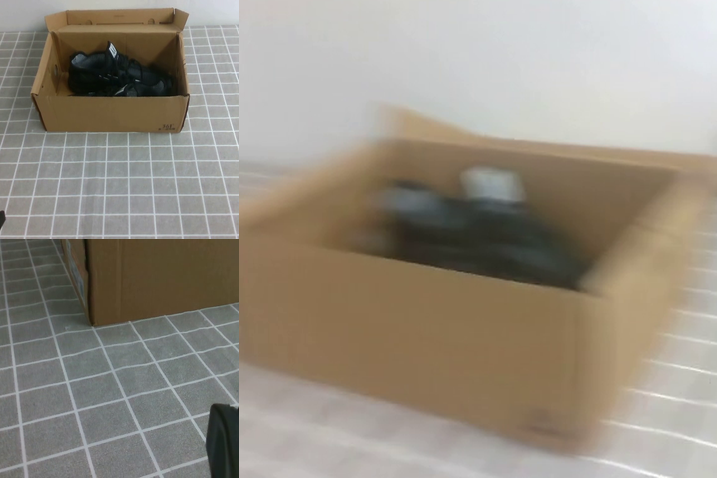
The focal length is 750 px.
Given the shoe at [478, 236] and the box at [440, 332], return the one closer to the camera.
The box
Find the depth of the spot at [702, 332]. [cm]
Approx. 58.8 cm
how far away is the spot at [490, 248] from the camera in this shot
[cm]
Approx. 60.5 cm
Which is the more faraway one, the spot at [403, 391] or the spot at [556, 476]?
The spot at [403, 391]
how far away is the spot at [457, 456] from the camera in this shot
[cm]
Approx. 48.4 cm
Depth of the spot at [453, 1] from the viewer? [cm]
Approx. 87.1 cm
